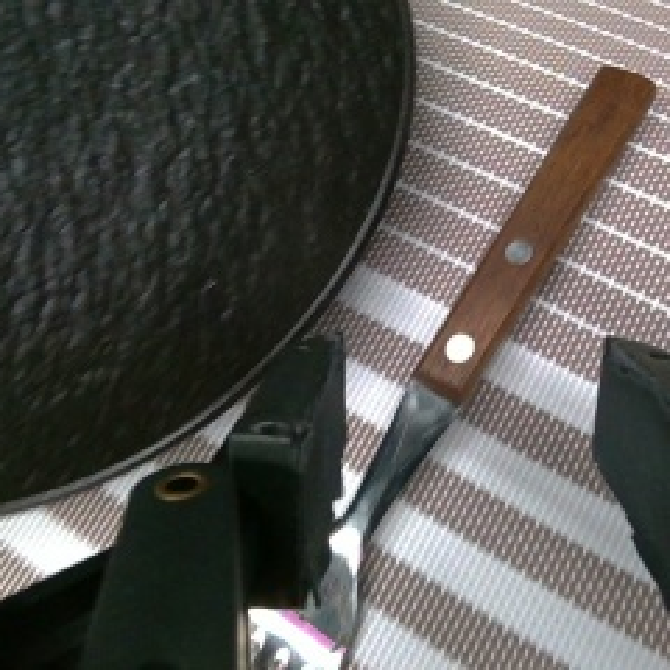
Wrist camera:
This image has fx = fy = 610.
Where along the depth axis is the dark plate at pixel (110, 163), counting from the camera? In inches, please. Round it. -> 7 in
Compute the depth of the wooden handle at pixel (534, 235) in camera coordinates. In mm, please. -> 147 mm
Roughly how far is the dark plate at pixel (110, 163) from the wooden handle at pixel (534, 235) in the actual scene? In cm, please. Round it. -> 12 cm
